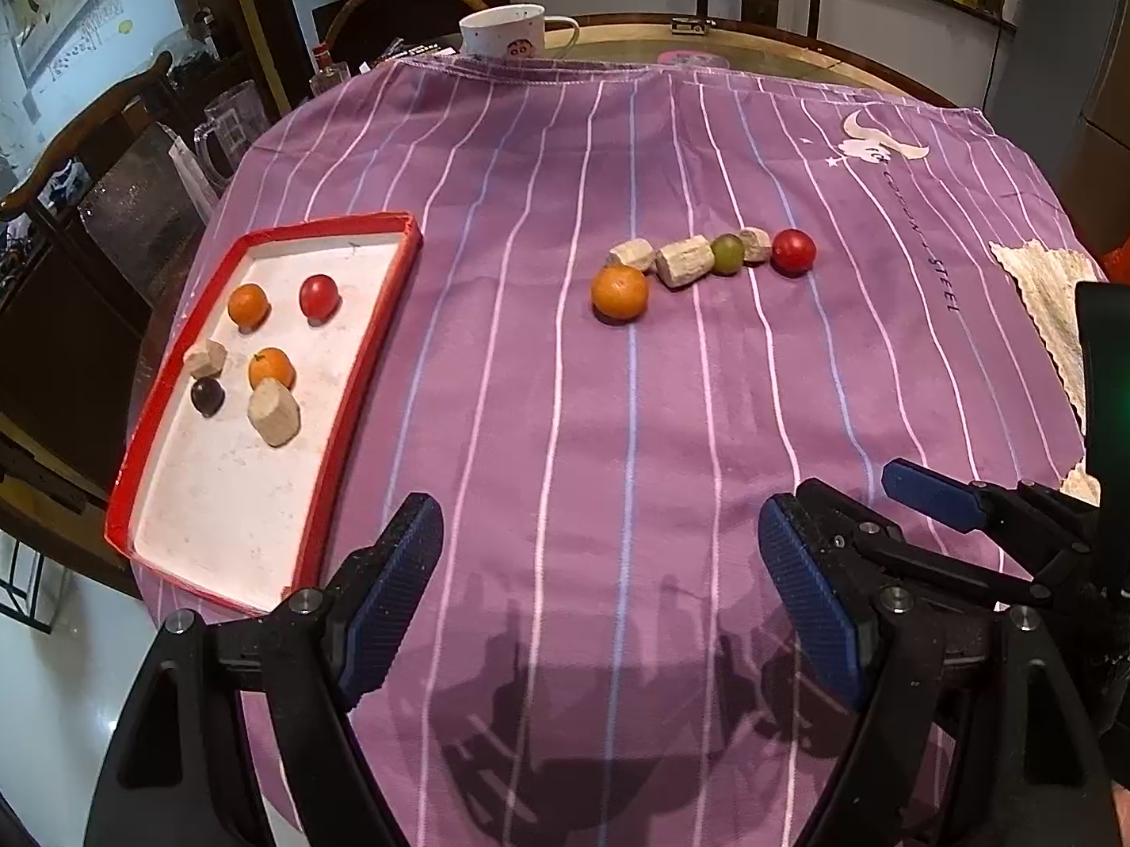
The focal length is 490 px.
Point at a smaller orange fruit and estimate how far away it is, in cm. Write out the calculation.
Pixel: (619, 290)
Edges: (591, 292), (647, 292)
Size in the image = 647 - 591 = 56 px
Actual size ≈ 3.4 cm
Distance from the camera = focal length · actual size / size in the image = 490 · 3.4 / 56 = 29.8 cm
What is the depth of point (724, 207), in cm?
36.2
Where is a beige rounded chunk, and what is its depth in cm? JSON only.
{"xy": [271, 411], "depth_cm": 24.4}
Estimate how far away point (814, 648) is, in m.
0.077
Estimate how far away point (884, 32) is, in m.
1.141
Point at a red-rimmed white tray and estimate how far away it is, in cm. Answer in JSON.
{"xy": [223, 512], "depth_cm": 23.4}
